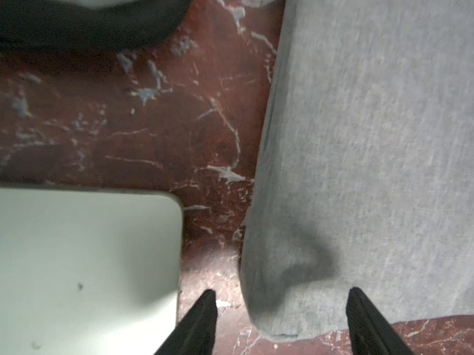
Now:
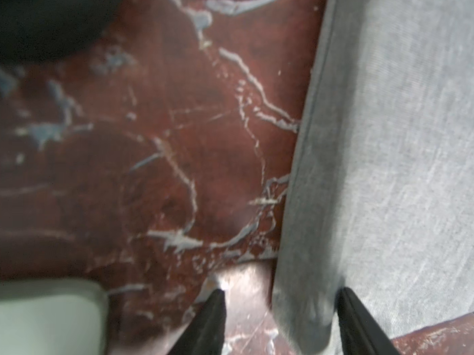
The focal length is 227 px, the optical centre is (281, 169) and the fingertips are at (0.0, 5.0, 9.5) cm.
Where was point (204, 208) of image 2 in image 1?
[245, 150]
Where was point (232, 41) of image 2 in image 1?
[259, 26]
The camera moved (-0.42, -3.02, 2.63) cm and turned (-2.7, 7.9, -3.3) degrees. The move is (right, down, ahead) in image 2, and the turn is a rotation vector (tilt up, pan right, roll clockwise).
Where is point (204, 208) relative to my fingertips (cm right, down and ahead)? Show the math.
Same point in image 1: (245, 150)
Lens distortion: small
Corrected for the turn = (245, 150) rotated by (2.7, -7.9, 3.3) degrees = (213, 135)
Disparity in y = 135 − 208 = -73 px
Pixels from centre = 135 − 169 = -34 px
Depth = (focal length × move down − pixels from centre × move ahead) / disparity = (227 × (-3.02) − (-34) × 2.63) / (-73) = (-685.54 − (-89.42)) / (-73) = -596.12 / (-73) = 8.2 cm
Right of the camera = (x − centre x) × depth / focal length = (204 − 281) × 8.2 / 227 = -2.8 cm
Down from the camera = (y − centre y) × depth / focal length = (208 − 169) × 8.2 / 227 = 1.4 cm
Offset = (right, down, depth) − fingertips = (-2.8, 1.4, 8.2) − (0.0, 5.0, 9.5) = (-2.8, -3.6, -1.3) cm
Would closing now pinch that exact spot? no
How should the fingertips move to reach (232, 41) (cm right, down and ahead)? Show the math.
Same point in image 1: (259, 26)
Lens distortion: small, but non-square pixels can throw off triangulation
Estimated depth ≈ 8.3 cm
Right of the camera ≈ -1.8 cm
Down from the camera ≈ -4.4 cm
Offset = (right, down, depth) − fingertips = (-1.8, -4.4, 8.3) − (0.0, 5.0, 9.5) = (-1.8, -9.4, -1.2) cm
Would closing now pinch that exact spot? no
